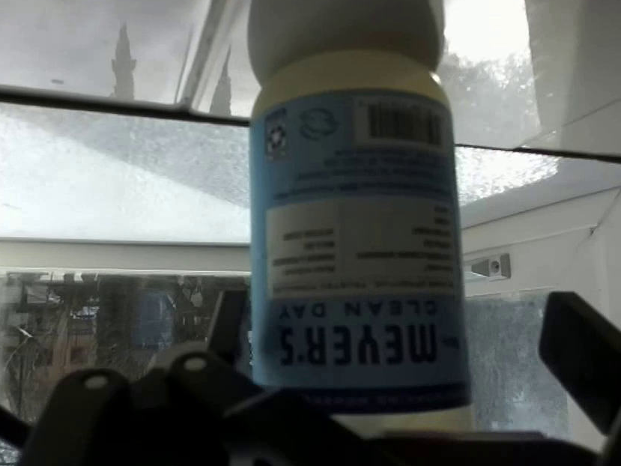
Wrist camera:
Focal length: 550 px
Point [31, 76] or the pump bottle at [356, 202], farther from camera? point [31, 76]
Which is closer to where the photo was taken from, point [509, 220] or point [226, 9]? point [226, 9]
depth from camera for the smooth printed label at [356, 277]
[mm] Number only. 141
